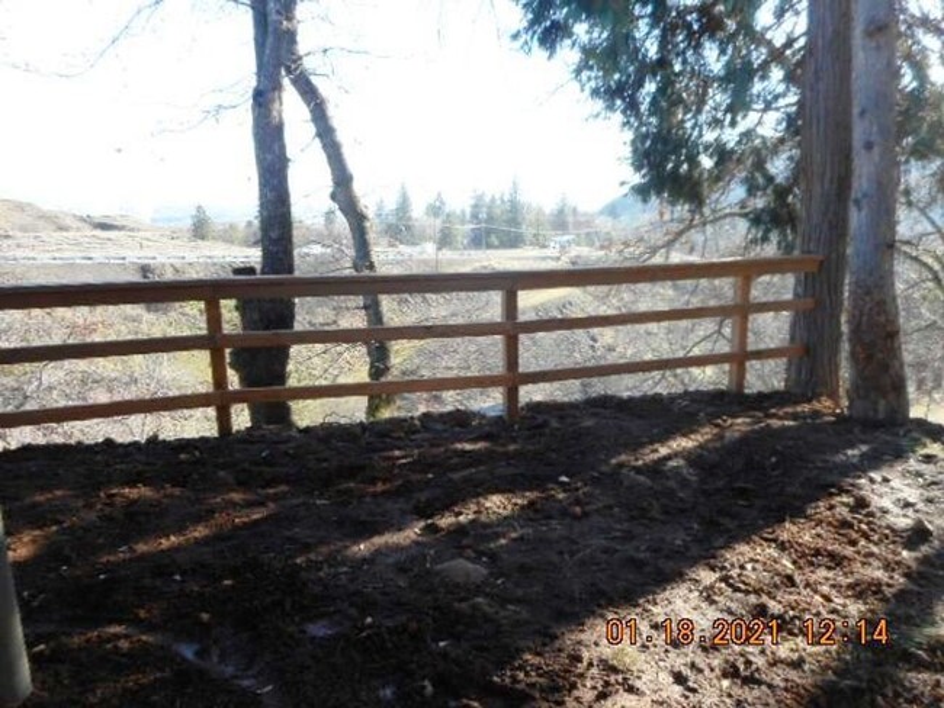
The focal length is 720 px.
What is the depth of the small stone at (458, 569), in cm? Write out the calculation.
Opposite edges: (435, 566), (487, 575)
Actual span: about 22.8 cm
Span in pixels = sqrt((487 - 435)^2 + (575 - 566)^2) = 53 px
Depth = focal length * actual span / span in pixels = 720 * 22.8 / 53 = 309.7 cm
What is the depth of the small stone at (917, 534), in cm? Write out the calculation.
Opposite edges: (919, 518), (919, 548)
Actual span: about 15.5 cm
Span in pixels = 548 - 518 = 30 px
Depth = focal length * actual span / span in pixels = 720 * 15.5 / 30 = 372.0 cm
